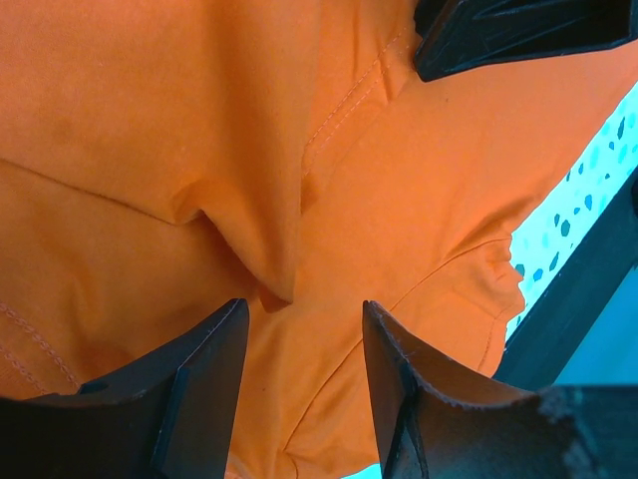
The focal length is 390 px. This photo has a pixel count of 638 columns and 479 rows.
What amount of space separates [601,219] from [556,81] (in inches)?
6.71

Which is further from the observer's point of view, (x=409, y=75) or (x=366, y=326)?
(x=409, y=75)

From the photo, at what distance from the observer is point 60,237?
13.0 centimetres

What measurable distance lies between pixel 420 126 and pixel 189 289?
147mm

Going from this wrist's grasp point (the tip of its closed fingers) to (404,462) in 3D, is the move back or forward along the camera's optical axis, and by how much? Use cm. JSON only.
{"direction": "back", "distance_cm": 7.3}

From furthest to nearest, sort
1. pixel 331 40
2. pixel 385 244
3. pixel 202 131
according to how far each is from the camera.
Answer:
pixel 385 244 > pixel 331 40 > pixel 202 131

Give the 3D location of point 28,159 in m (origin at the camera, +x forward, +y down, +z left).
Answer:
(0.117, -0.025, 0.090)

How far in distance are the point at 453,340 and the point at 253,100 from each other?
222 mm

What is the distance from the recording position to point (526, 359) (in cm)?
35.5

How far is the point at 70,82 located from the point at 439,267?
21.3 centimetres

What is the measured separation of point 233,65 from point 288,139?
0.033 meters

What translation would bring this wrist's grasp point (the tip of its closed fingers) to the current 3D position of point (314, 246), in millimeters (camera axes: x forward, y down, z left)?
(45, -22, -3)

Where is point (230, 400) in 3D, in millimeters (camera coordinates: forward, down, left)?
(117, 48, 29)

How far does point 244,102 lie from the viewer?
0.142 metres

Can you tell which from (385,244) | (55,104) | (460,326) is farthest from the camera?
(460,326)

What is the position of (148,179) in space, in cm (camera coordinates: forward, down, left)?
(14.1, -2.3, 6.5)

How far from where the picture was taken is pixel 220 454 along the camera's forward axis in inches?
4.21

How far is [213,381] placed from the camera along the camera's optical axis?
0.099 metres

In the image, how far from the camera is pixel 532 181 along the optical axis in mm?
292

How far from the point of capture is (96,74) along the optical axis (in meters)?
0.123

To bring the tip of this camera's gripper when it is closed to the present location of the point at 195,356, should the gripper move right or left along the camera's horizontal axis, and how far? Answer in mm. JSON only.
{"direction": "left", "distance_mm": 22}

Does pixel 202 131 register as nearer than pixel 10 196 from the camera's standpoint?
No

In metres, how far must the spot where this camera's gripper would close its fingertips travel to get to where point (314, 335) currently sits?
0.063

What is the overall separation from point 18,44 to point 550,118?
0.311 meters

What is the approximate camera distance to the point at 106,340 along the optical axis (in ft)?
0.483

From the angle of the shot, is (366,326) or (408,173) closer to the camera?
(366,326)

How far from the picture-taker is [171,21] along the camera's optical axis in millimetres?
131
